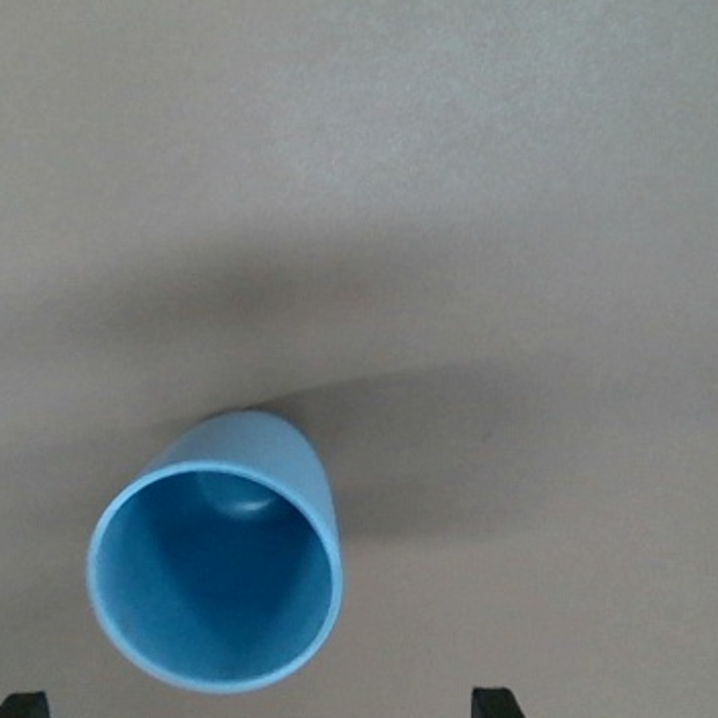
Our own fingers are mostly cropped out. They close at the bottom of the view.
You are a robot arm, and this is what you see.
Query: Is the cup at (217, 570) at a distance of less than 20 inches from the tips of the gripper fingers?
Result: Yes
